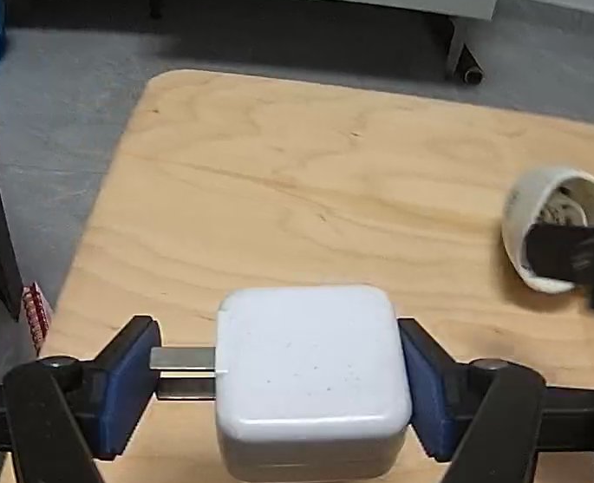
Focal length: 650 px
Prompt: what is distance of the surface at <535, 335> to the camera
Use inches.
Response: 10.8 inches

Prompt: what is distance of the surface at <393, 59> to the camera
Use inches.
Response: 50.2 inches

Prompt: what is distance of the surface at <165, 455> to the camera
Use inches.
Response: 8.3 inches

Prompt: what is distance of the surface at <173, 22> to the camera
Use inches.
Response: 49.9 inches

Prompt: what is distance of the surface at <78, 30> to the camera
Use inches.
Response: 47.3 inches

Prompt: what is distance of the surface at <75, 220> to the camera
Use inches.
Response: 33.2 inches

